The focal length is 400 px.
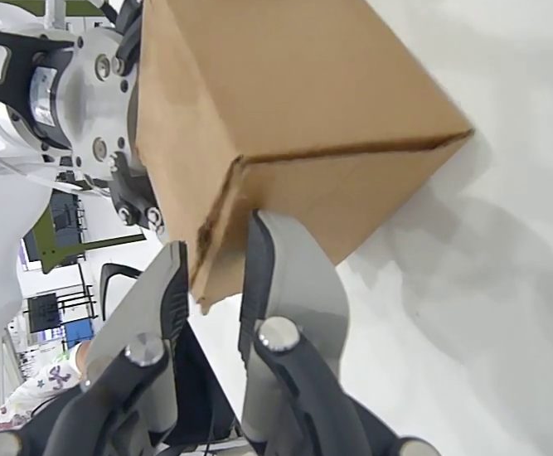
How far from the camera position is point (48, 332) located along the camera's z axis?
4.89 metres

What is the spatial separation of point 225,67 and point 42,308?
5.77 meters

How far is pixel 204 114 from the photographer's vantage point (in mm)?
109

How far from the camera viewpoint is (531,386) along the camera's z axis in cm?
13.5

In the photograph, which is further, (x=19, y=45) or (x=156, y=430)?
(x=19, y=45)

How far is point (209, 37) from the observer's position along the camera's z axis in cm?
11.6

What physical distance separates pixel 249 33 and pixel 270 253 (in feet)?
0.23

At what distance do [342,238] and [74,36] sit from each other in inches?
7.00

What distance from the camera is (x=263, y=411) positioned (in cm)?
8.4

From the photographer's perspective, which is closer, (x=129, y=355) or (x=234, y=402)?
(x=129, y=355)

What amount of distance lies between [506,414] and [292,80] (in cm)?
13.7

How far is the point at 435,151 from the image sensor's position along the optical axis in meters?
0.13

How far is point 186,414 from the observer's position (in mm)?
799

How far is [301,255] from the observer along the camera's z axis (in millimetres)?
102

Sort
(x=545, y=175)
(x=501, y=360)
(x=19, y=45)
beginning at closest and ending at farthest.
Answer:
(x=545, y=175)
(x=501, y=360)
(x=19, y=45)

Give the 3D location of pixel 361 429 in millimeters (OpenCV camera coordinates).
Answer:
(14, 34, 69)

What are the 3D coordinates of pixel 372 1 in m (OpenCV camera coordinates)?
(0.036, -0.088, 0.156)

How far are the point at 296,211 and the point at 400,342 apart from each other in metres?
0.09

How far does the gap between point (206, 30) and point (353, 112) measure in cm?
5.1

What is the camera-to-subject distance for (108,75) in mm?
173

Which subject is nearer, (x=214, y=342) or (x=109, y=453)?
(x=109, y=453)

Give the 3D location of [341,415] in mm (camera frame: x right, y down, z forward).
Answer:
(11, 33, 71)

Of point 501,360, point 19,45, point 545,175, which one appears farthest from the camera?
point 19,45
